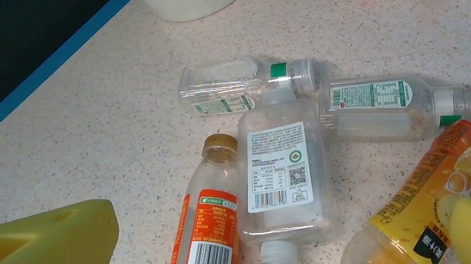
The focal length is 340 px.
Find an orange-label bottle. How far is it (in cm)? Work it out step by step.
Position in the image: (213, 247)
Edge pixels: (192, 231), (237, 238)
Apparent size = √((237 − 192)² + (238 − 231)²) = 46 px
True size ≈ 4.1 cm
Depth = focal length × true size ÷ apparent size = 340 × 4.1 ÷ 46 = 30.3 cm
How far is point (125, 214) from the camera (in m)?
0.39
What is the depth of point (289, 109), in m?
0.35
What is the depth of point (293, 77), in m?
0.39
